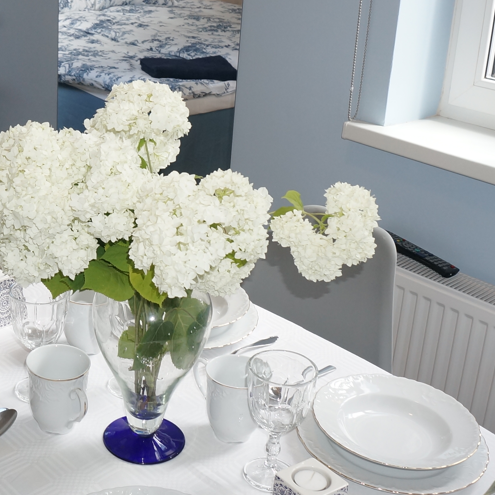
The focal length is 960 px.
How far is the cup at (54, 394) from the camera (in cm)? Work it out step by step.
Edge pixels: (57, 344), (57, 434)
Actual size ≈ 12.2 cm
Size in pixels = 434 - 344 = 90 px
Depth = focal length × actual size / size in pixels = 960 × 12.2 / 90 = 130.1 cm
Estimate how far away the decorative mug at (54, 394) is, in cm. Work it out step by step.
Edge pixels: (57, 344), (57, 434)
Actual size ≈ 12.2 cm
Size in pixels = 434 - 344 = 90 px
Depth = focal length × actual size / size in pixels = 960 × 12.2 / 90 = 130.1 cm
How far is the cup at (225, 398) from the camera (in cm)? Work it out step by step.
Edge pixels: (221, 355), (230, 442)
Actual size ≈ 12.0 cm
Size in pixels = √((230 - 221)² + (442 - 355)²) = 87 px
Depth = focal length × actual size / size in pixels = 960 × 12.0 / 87 = 132.4 cm
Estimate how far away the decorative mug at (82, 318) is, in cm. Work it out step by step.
Edge pixels: (83, 290), (87, 354)
Actual size ≈ 10.2 cm
Size in pixels = √((87 - 83)² + (354 - 290)²) = 64 px
Depth = focal length × actual size / size in pixels = 960 × 10.2 / 64 = 153.0 cm
